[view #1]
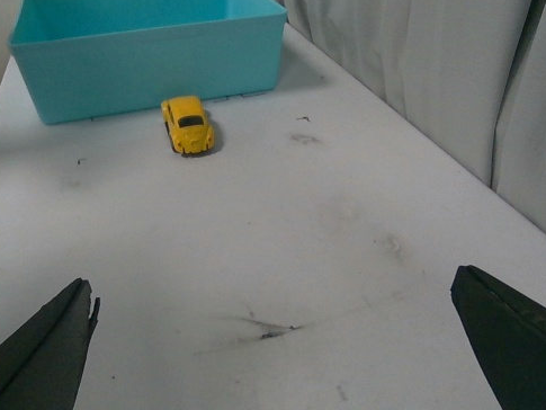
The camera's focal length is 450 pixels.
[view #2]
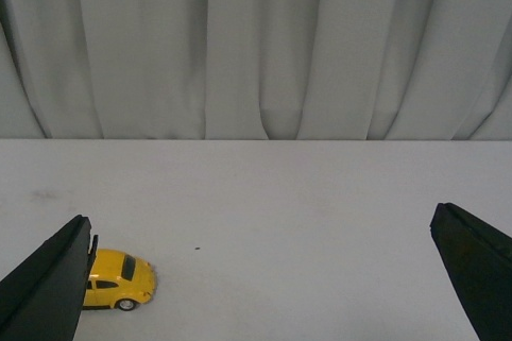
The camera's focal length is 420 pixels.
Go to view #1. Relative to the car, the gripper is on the right.
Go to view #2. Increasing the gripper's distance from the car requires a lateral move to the right.
